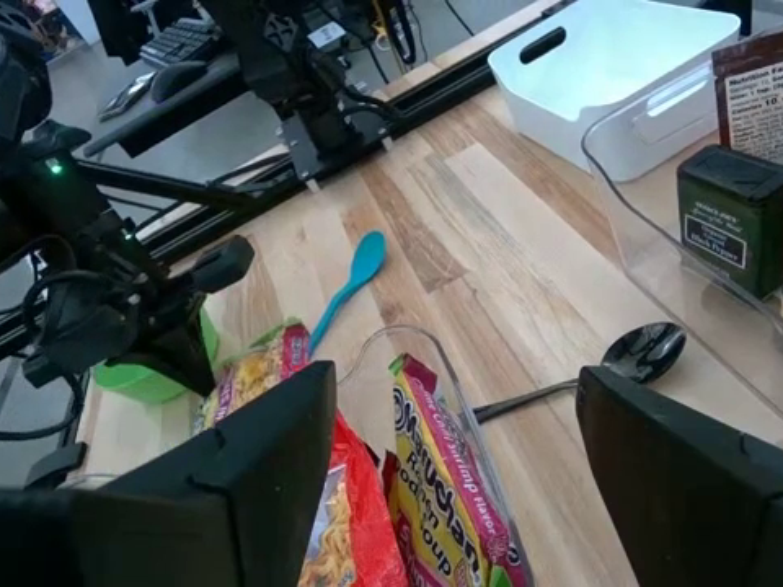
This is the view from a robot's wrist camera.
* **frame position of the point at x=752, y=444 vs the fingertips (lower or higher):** Lower.
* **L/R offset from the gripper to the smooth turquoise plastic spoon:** Left: 51 mm.
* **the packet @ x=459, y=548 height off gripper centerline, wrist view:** Down: 113 mm.
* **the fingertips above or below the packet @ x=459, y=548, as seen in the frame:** Above.
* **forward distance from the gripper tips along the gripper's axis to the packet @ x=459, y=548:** 66 mm.
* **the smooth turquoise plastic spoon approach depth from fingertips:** 396 mm.
